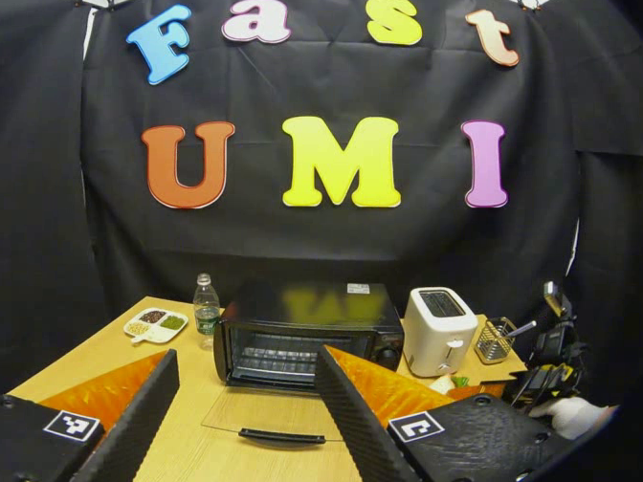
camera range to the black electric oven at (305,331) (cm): 47.3
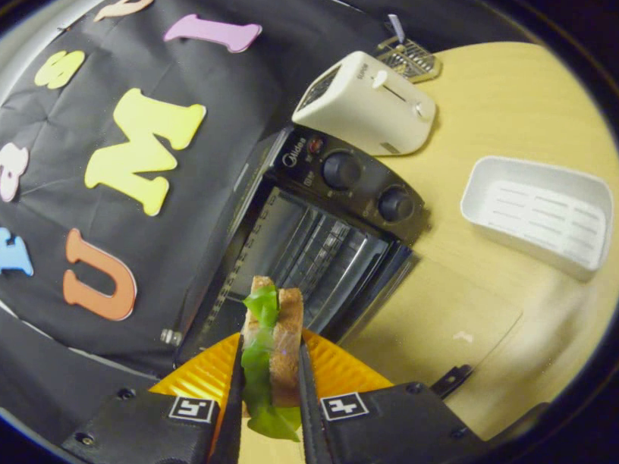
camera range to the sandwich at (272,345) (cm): 11.4
